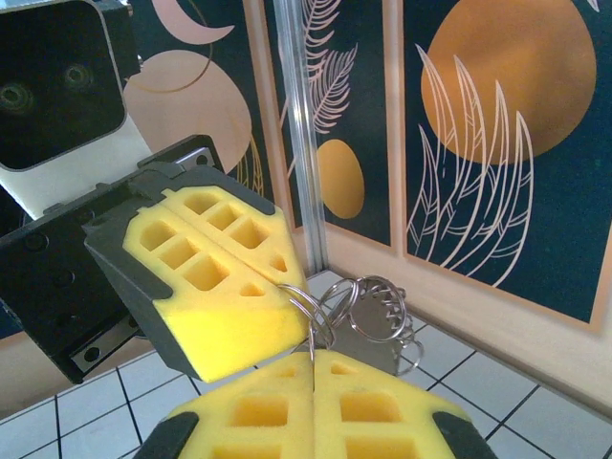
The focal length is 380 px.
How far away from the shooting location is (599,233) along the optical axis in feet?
1.475

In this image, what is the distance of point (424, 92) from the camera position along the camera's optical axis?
58.5 cm

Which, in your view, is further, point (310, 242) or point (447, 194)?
point (310, 242)

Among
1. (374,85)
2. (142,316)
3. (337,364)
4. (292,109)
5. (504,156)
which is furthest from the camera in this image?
(292,109)

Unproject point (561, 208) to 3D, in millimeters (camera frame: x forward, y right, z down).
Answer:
(474, 325, -31)

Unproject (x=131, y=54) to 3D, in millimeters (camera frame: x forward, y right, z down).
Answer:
(132, -61, -63)

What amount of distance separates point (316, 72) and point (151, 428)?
2.325 ft

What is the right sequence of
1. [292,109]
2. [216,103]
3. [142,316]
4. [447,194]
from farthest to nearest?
[292,109] → [216,103] → [447,194] → [142,316]

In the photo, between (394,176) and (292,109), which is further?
(292,109)

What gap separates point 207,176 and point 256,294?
0.177 feet

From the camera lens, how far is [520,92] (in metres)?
0.470

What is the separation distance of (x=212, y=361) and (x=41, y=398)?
30.53 inches

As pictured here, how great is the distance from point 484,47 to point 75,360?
0.554m

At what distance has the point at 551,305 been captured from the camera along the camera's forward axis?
0.526 metres

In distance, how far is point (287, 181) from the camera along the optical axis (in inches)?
34.66

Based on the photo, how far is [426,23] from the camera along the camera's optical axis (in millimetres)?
543

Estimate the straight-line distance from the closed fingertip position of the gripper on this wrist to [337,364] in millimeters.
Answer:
13

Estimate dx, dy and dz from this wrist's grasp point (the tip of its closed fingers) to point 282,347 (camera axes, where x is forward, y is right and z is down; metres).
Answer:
(0.016, -0.009, -0.002)

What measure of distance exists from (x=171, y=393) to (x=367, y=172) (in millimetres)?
533

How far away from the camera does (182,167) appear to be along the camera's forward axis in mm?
140

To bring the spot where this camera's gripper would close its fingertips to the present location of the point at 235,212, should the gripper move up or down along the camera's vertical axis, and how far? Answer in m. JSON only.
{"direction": "up", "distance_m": 0.041}

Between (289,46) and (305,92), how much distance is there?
0.096 m

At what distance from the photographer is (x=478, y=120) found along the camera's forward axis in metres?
0.527

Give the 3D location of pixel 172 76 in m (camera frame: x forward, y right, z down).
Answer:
(0.682, -0.242, -0.286)

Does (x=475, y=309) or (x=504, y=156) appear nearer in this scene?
(x=504, y=156)

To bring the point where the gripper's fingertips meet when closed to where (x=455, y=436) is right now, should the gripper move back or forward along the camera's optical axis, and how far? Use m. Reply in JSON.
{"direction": "back", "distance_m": 0.036}

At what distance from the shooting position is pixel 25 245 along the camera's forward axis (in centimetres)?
11.7
